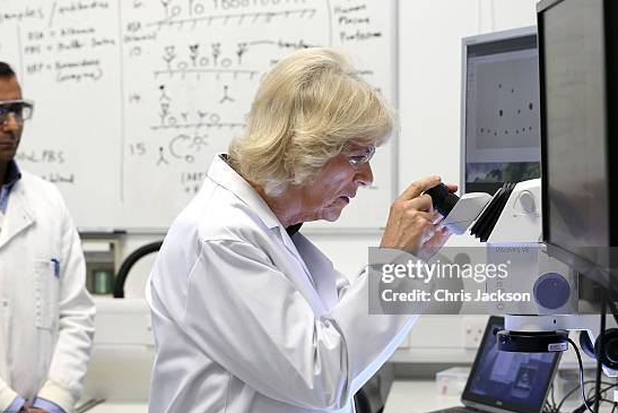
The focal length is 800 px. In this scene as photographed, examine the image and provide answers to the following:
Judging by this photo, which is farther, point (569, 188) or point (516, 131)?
point (516, 131)

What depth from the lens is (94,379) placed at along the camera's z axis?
2709mm

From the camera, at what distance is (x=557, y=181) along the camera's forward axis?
0.96 metres

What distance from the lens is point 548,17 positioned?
1001 mm

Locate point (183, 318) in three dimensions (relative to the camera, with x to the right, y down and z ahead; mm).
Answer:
(-186, 166, 1192)

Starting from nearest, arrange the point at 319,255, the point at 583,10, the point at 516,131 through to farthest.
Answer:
the point at 583,10, the point at 516,131, the point at 319,255

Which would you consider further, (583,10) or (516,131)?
(516,131)

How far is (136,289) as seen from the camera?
2.82 metres

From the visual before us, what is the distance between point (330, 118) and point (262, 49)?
155cm

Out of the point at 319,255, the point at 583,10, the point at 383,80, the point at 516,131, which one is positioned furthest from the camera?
the point at 383,80

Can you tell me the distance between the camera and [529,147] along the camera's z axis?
1.18m

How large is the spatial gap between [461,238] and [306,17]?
2.95ft

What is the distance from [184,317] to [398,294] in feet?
1.07

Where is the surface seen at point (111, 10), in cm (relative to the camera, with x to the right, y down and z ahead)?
(-69, -69, 282)

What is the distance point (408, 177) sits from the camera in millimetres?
2665

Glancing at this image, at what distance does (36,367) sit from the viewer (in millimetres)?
2177

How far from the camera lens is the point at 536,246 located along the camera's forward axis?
3.40 feet

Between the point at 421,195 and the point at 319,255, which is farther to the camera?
the point at 319,255

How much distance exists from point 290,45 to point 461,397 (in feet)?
4.23

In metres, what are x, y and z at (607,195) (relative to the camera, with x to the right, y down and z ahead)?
(0.28, -0.01, 0.75)

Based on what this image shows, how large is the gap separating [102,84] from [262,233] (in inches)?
70.1

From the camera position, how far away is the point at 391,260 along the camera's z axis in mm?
1223

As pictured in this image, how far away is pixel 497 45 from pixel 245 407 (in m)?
0.67
